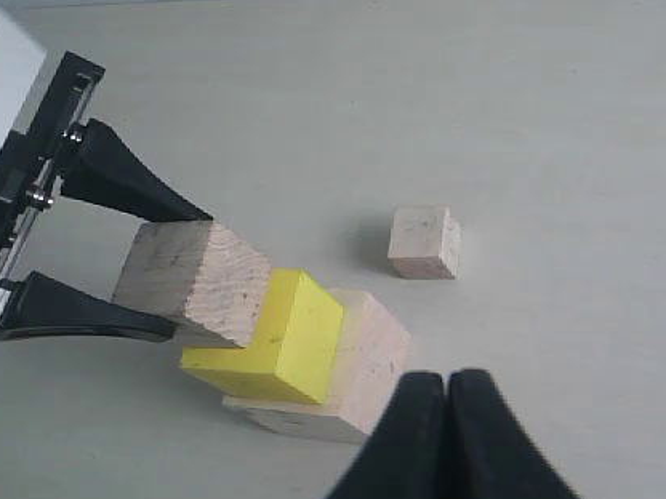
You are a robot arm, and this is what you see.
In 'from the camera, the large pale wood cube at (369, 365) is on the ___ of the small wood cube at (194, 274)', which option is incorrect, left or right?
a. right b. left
b
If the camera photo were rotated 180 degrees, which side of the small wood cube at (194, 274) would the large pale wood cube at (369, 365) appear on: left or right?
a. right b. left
b
